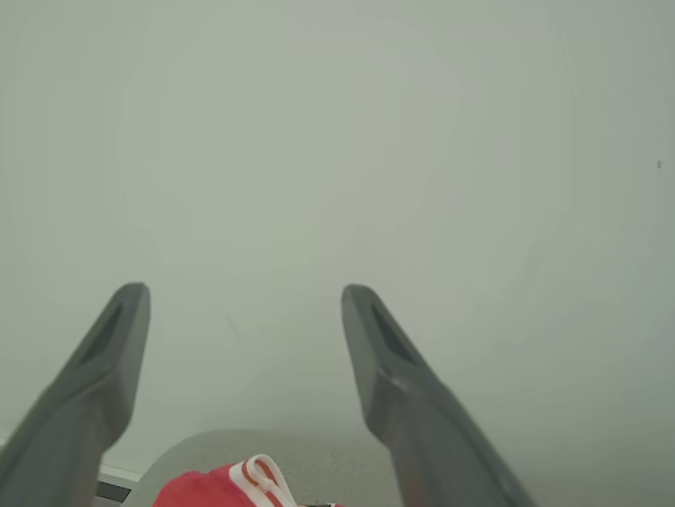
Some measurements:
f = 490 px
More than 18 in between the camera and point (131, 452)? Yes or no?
Yes.
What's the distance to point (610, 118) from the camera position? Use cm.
49.6
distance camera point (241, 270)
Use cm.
56.0
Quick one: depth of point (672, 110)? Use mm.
491
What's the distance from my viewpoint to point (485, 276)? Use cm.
54.0
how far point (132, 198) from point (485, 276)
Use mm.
405
